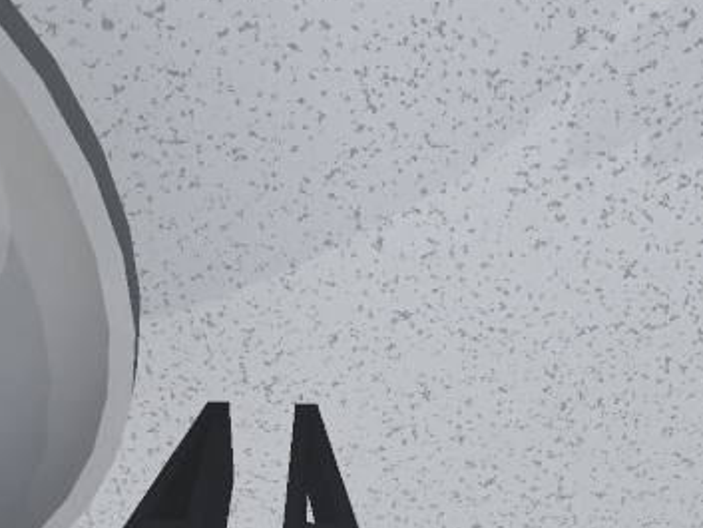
the point at [544, 96] to the point at [532, 16] dist (m): 0.012
the point at [584, 242] depth estimate (m): 0.130
spatial distance the point at [311, 136] to the point at [335, 164] (m): 0.006
the point at [524, 118] depth (m): 0.120
Euclidean the point at [261, 48]–the point at [524, 118] (m): 0.039
